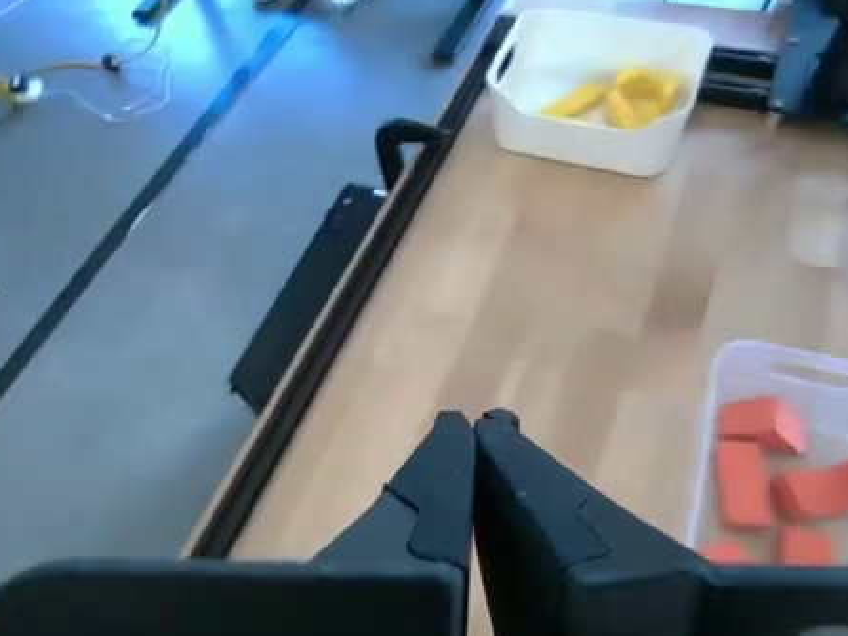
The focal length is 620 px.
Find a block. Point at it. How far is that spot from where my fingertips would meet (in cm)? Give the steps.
Where the fingertips would meet: pixel (466, 448), depth: about 11.0 cm
Block: pixel (761, 419), depth: about 45.1 cm
Forward = object depth - fingertip depth = 45.1 - 11.0 = 34.1 cm
Right of the fingertips: about 24.9 cm
Down from the fingertips: about 4.0 cm
Distance = sqrt(forward^2 + right^2 + down^2) = sqrt(34.1^2 + 24.9^2 + 4.0^2) = 42.4 cm
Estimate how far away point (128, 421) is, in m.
1.528
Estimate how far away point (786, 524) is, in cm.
42.6
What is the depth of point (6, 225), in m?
2.014
